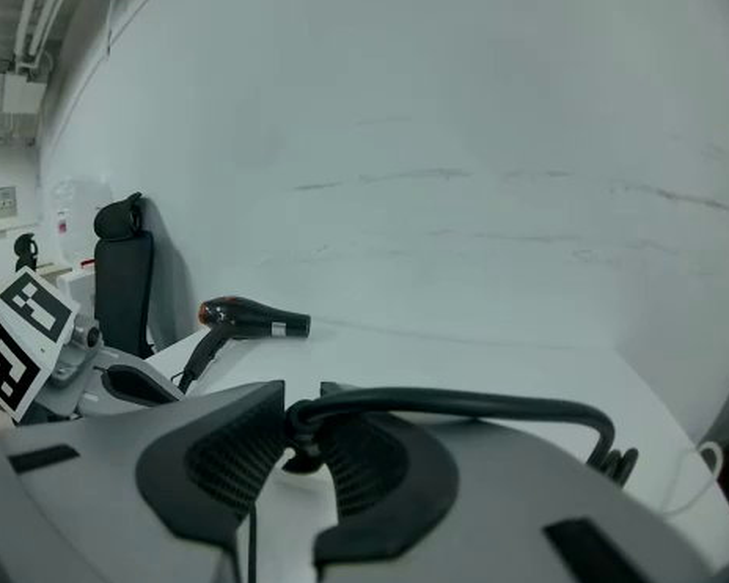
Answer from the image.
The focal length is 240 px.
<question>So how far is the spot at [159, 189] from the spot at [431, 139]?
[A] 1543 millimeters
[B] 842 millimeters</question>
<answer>[B] 842 millimeters</answer>
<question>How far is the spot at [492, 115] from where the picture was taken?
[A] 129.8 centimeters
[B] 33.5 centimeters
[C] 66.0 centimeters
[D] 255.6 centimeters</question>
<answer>[B] 33.5 centimeters</answer>
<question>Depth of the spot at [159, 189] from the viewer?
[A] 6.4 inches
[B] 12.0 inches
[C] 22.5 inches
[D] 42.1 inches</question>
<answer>[C] 22.5 inches</answer>
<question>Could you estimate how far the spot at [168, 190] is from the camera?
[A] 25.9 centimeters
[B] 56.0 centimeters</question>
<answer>[B] 56.0 centimeters</answer>
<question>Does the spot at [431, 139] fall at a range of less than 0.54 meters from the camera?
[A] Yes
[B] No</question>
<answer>[A] Yes</answer>
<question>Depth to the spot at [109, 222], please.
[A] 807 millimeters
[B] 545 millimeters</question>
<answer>[B] 545 millimeters</answer>
